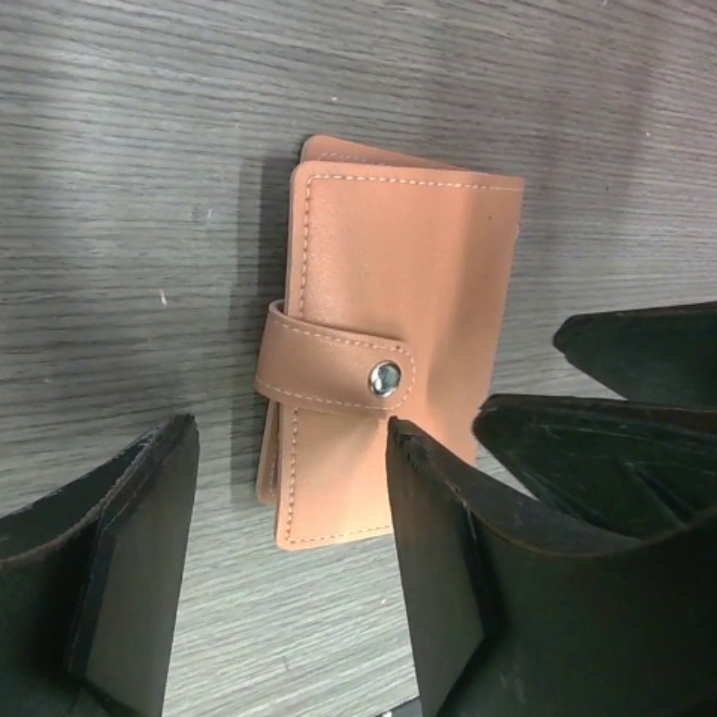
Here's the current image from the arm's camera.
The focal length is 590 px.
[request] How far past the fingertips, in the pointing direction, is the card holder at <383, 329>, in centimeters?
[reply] roughly 2.3 cm
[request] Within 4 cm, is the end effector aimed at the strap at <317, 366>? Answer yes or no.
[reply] yes
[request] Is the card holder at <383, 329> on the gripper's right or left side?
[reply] right
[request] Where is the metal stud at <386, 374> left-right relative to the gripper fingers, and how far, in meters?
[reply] right by 0.025 m
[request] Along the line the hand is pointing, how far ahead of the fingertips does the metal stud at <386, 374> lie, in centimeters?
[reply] roughly 1.4 cm
